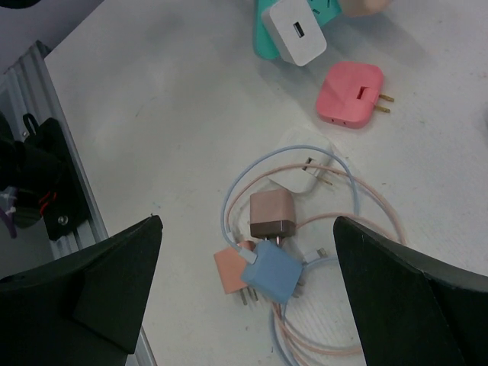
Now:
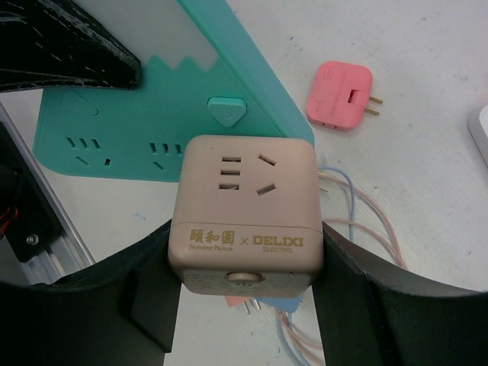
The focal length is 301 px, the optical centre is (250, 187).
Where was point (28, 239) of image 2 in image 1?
[59, 219]
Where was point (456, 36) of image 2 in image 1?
[474, 36]
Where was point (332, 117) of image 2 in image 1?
[341, 112]
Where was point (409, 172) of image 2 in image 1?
[421, 169]
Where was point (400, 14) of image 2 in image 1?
[415, 19]
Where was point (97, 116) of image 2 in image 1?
moved
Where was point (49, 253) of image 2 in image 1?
[75, 235]
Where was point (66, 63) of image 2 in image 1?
moved
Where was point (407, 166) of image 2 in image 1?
[418, 163]
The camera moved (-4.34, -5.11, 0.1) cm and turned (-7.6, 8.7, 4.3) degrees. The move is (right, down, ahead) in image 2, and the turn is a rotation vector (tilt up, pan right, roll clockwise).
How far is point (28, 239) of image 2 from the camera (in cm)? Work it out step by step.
In image 1: (59, 219)
Lens distortion: small
Corrected for the turn = (59, 219) rotated by (7.6, -8.7, -4.3) degrees = (-8, 198)
Parallax in y = 198 − 239 = -41 px
Pixels from centre = 198 − 187 = 11 px
Depth = (focal length × move down − pixels from centre × move ahead) / parallax = (301 × (-5.11) − 11 × 0.1) / (-41) = (-1538.11 − 1.1) / (-41) = -1539.21 / (-41) = 37.5 cm
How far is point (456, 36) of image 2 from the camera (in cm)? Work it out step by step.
In image 1: (474, 36)
Lens distortion: small
Corrected for the turn = (474, 36) rotated by (7.6, -8.7, -4.3) degrees = (411, -15)
Parallax in y = -15 − 36 = -51 px
Pixels from centre = -15 − 187 = -202 px
Depth = (focal length × move down − pixels from centre × move ahead) / parallax = (301 × (-5.11) − (-202) × 0.1) / (-51) = (-1538.11 − (-20.2)) / (-51) = -1517.91 / (-51) = 29.8 cm
